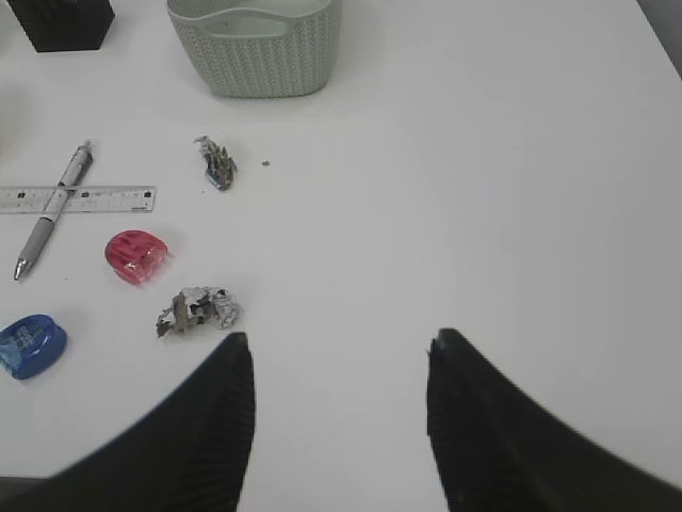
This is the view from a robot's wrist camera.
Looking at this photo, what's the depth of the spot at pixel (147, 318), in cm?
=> Roughly 37.9 centimetres.
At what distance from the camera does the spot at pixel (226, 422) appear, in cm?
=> 8.9 centimetres from the camera.
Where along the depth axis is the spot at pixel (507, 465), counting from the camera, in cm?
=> I'd estimate 7.1 centimetres.
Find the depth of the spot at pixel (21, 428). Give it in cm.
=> It's about 33.7 centimetres away.
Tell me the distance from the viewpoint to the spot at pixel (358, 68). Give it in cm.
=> About 54.0 centimetres.
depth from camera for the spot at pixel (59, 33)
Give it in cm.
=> Somewhere near 56.6 centimetres.
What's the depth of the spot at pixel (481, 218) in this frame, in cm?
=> Estimated at 41.8 centimetres.
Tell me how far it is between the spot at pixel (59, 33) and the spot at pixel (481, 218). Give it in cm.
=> ~48.5 centimetres
